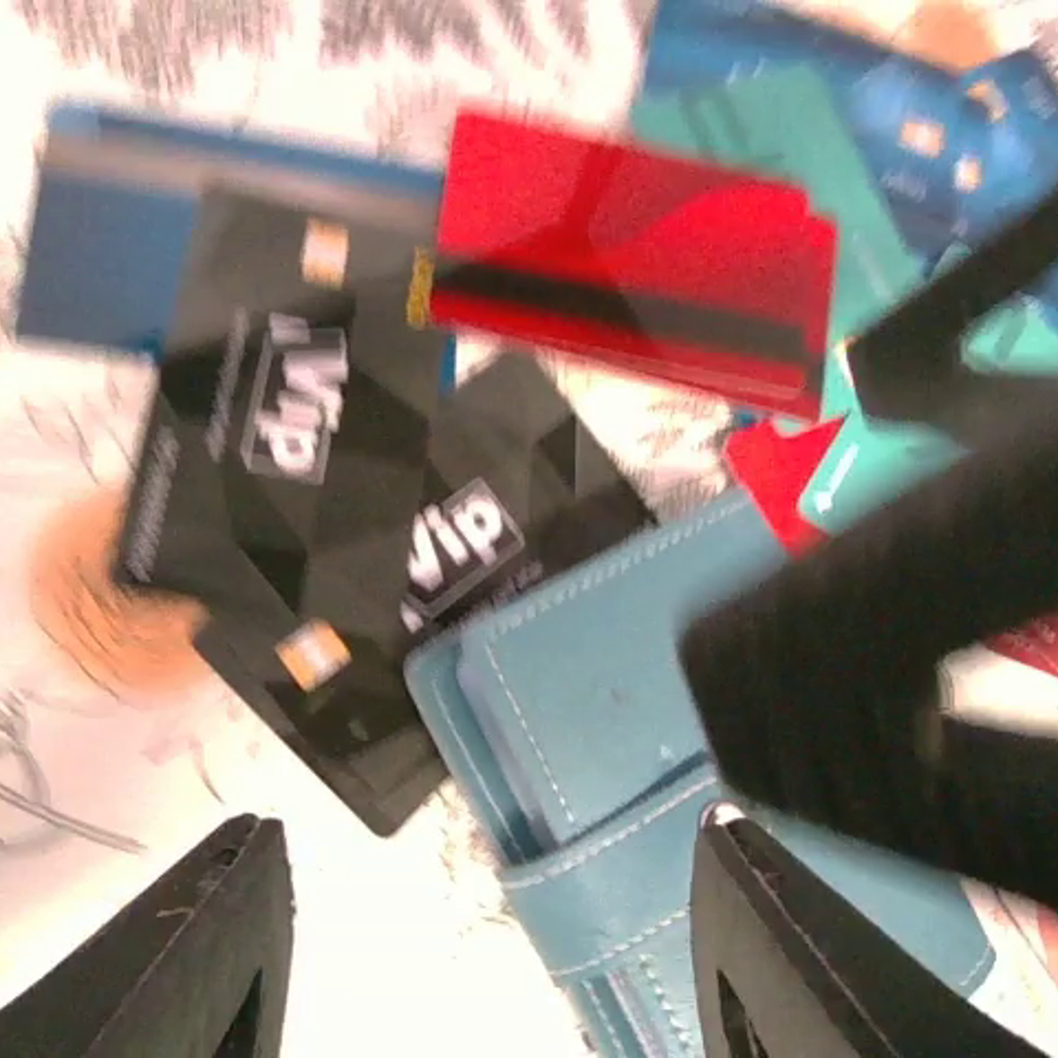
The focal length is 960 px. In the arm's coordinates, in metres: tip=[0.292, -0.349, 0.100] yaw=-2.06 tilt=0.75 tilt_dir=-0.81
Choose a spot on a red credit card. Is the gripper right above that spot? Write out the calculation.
Red credit card: pixel (640, 258)
Where the gripper would land: (364, 832)
Offset right in the image ≈ 0.059 m
Offset up in the image ≈ 0.124 m
Image right, in the arm's axes = (cos(yaw), sin(yaw)) = (cos(-2.06), sin(-2.06)) = (-0.470, -0.883)
Image up, in the arm's axes = (-sin(yaw), cos(yaw)) = (0.883, -0.470)
Move = offset right * image right + offset up * image up = 0.059 * (-0.470, -0.883) + 0.124 * (0.883, -0.470) = (0.082, -0.110) m
Goal = tip + move = (0.292, -0.349) + (0.082, -0.110) = (0.374, -0.459) m
Length of the move = sqrt(0.082^2 + (-0.110)^2) = 0.137 m
Lined up (within 0.02 m)? 0.137 >= 0.02, so no
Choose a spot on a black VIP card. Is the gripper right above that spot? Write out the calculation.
Black VIP card: pixel (534, 501)
Where the gripper would land: (364, 832)
Offset right in the image ≈ 0.034 m
Offset up in the image ≈ 0.066 m
Image right, in the arm's axes = (cos(yaw), sin(yaw)) = (cos(-2.06), sin(-2.06)) = (-0.470, -0.883)
Image up, in the arm's axes = (-sin(yaw), cos(yaw)) = (0.883, -0.470)
Move = offset right * image right + offset up * image up = 0.034 * (-0.470, -0.883) + 0.066 * (0.883, -0.470) = (0.042, -0.061) m
Goal = tip + move = (0.292, -0.349) + (0.042, -0.061) = (0.334, -0.410) m
Length of the move = sqrt(0.042^2 + (-0.061)^2) = 0.074 m
Lined up (within 0.02 m)? 0.074 >= 0.02, so no
